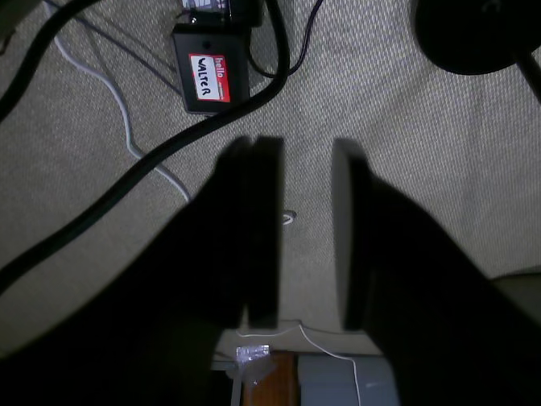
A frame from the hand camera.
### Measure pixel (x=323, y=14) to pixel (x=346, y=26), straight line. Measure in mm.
26

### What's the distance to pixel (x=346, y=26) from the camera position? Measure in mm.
437

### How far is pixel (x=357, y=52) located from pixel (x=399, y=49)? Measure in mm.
44

